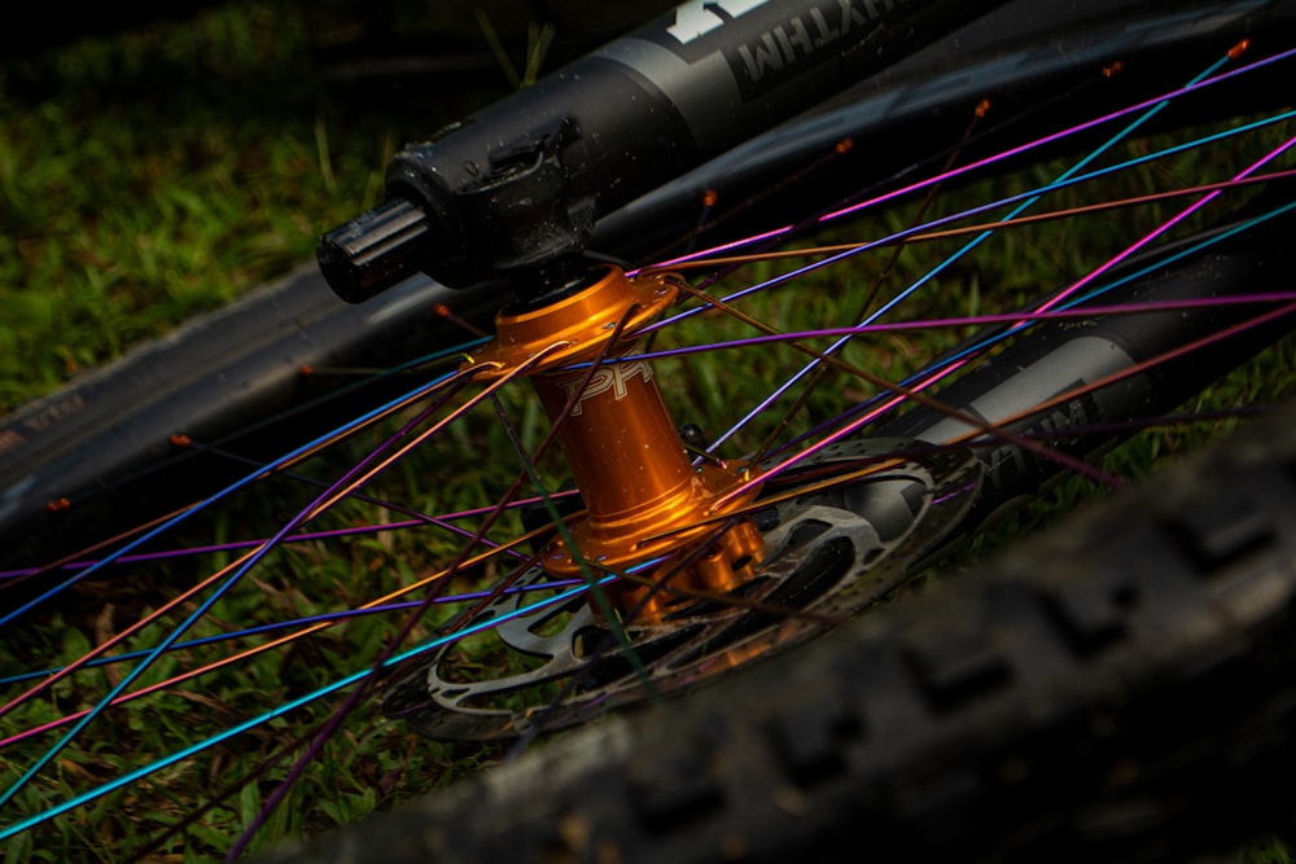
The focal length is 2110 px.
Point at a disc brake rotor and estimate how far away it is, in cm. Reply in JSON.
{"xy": [700, 627], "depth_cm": 56.5}
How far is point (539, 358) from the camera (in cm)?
56.3
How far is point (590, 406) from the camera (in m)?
0.575
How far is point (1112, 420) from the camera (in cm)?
62.7
